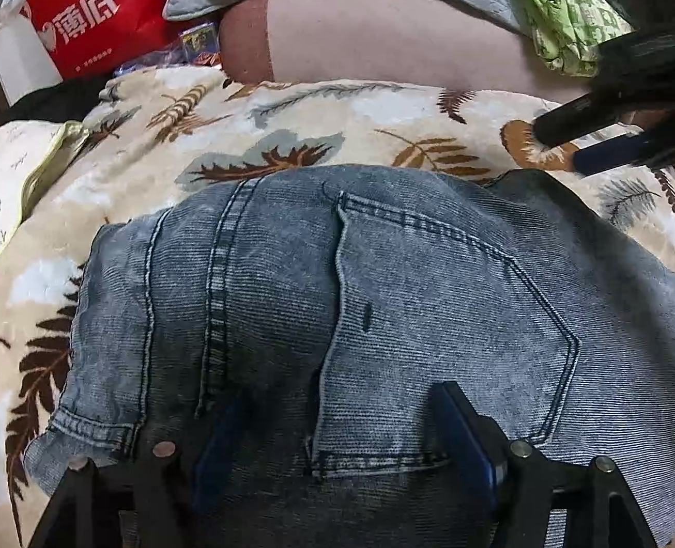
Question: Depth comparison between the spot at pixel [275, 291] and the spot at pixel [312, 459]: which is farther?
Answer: The spot at pixel [275, 291]

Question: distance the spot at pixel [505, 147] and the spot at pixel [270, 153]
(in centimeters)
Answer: Roughly 23.6cm

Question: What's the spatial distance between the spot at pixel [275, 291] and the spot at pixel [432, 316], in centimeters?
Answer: Roughly 6.3cm

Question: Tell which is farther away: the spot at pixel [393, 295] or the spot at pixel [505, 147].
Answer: The spot at pixel [505, 147]

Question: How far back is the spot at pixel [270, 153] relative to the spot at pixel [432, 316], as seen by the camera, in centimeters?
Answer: Roughly 13.6cm

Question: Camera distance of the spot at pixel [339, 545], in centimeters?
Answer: Roughly 7.5cm

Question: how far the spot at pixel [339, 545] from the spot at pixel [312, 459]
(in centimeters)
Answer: Roughly 3.2cm

